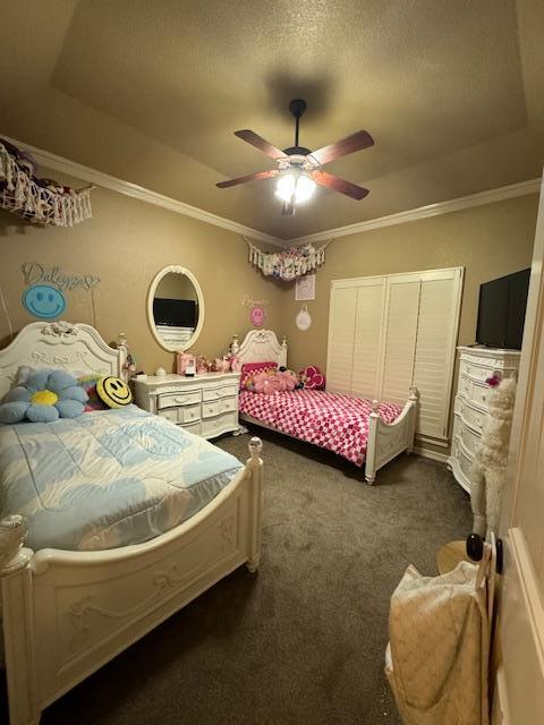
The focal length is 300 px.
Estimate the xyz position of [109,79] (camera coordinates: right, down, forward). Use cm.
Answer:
(-98, -171, 181)

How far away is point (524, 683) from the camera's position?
440 mm

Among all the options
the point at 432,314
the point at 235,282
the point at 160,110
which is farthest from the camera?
the point at 235,282

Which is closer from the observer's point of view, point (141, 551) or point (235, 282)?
point (141, 551)

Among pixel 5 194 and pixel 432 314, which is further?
pixel 432 314

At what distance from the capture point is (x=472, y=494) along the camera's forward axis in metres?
1.96

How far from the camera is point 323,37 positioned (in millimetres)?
1523

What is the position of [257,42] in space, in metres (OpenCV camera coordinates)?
(-0.07, -1.66, 1.56)

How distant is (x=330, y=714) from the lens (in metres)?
1.07

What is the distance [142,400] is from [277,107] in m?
2.62

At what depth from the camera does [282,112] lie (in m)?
2.04

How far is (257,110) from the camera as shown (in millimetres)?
2021

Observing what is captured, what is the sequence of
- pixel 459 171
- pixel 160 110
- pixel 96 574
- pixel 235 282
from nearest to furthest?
1. pixel 96 574
2. pixel 160 110
3. pixel 459 171
4. pixel 235 282

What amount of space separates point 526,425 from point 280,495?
6.76 ft

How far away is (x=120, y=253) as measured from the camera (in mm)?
2955

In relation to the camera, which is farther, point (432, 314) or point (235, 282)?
point (235, 282)

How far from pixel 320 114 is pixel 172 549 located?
2686 millimetres

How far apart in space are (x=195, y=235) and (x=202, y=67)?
188 cm

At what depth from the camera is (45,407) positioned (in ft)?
7.00

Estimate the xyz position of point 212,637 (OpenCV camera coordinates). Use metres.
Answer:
(-0.26, 1.20, 1.30)

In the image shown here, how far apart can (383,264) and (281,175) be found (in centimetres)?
200

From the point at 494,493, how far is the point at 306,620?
129cm

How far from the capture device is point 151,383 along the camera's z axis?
283 cm
